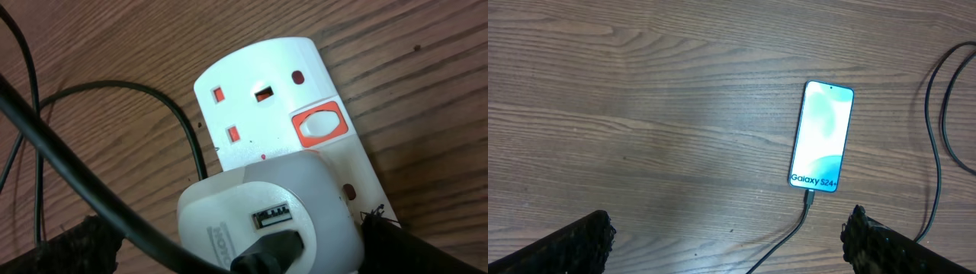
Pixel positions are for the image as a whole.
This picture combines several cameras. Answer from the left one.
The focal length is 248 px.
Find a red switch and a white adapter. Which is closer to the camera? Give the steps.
Red switch: at (318, 126), depth ≈ 10.9 cm
White adapter: at (267, 213), depth ≈ 8.1 cm
Comparison: 8.1 < 10.9
Closer: white adapter
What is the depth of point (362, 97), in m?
0.124
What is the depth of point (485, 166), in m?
0.105
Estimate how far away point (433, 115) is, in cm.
11.3
